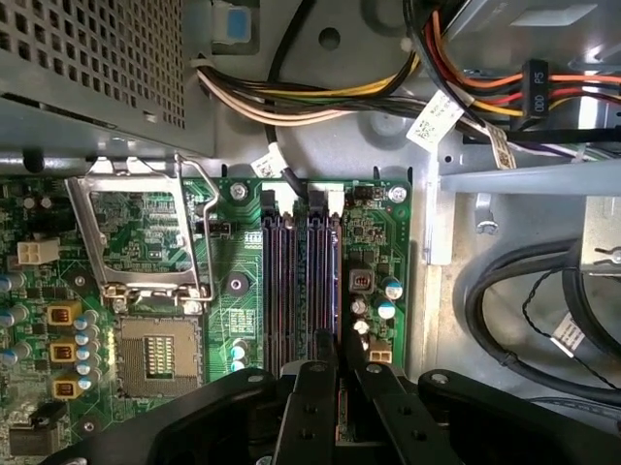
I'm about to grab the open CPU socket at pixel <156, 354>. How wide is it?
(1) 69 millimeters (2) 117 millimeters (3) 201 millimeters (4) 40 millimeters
4
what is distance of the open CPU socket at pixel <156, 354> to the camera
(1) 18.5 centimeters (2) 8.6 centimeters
1
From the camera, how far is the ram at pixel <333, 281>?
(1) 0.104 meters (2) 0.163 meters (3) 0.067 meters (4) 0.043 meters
2
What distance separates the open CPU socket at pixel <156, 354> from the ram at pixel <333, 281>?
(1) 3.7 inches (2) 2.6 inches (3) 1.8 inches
1
